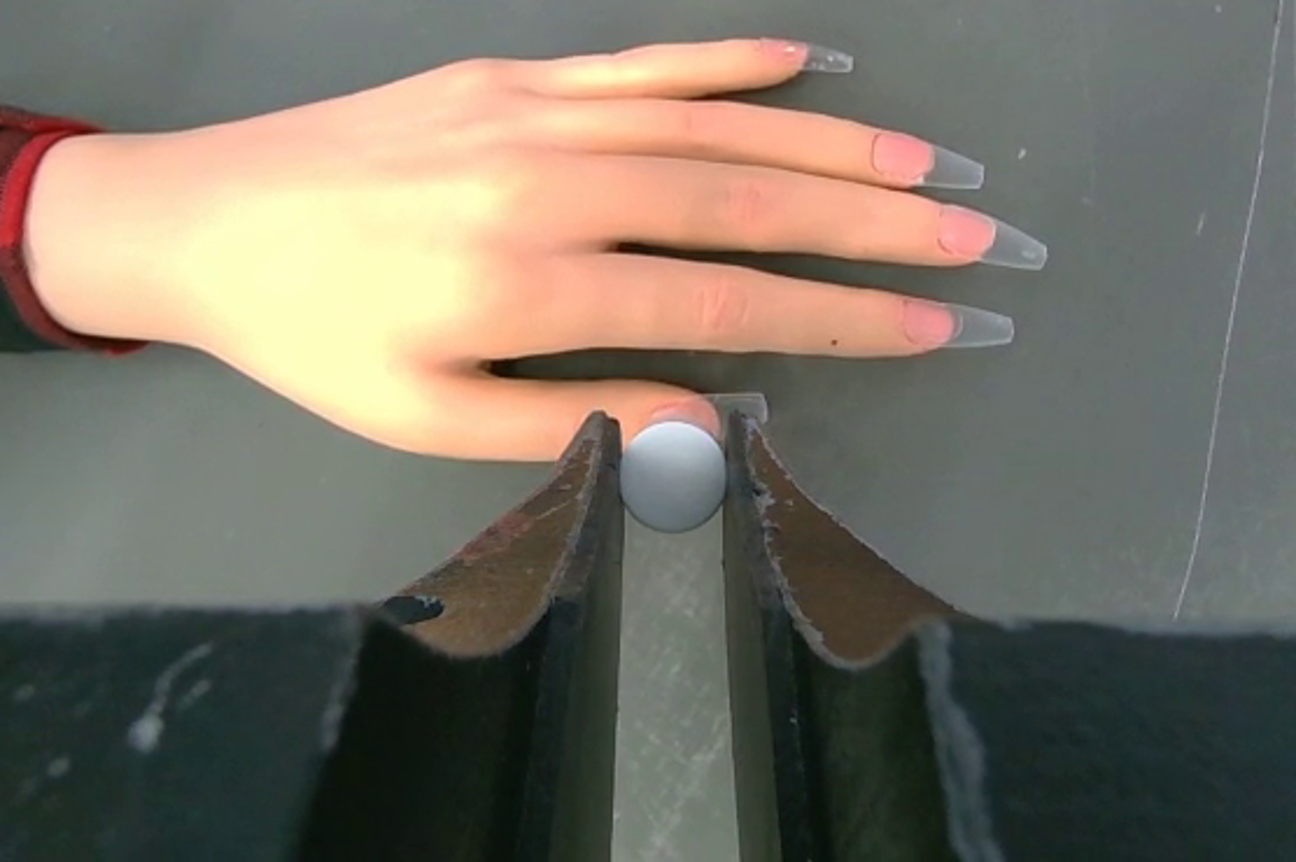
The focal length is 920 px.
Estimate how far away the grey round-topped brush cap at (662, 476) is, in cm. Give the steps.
Physical size ≈ 1.3 cm
Endpoints: (621, 476), (726, 476)
Size in the image = 726 - 621 = 105 px
Distance from the camera = focal length · physical size / size in the image = 920 · 1.3 / 105 = 11.4 cm
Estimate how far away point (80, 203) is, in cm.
19.0
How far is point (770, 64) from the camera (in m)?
0.195
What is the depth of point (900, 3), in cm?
20.1
